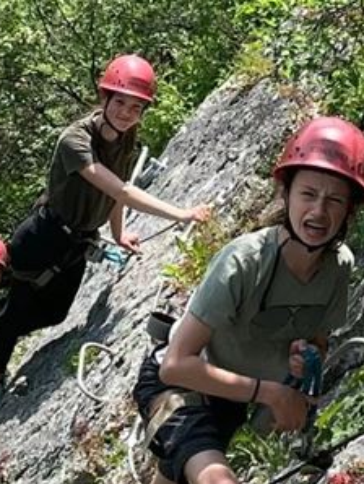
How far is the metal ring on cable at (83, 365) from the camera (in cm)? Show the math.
Endpoints: (102, 343), (85, 396)
Real span ≈ 33.9 cm
Span in the image = √((102 - 85)² + (396 - 343)²) = 56 px
Focal length ≈ 1450 px
Distance from the camera = focal length · real span / span in the image = 1450 · 33.9 / 56 = 877.8 cm
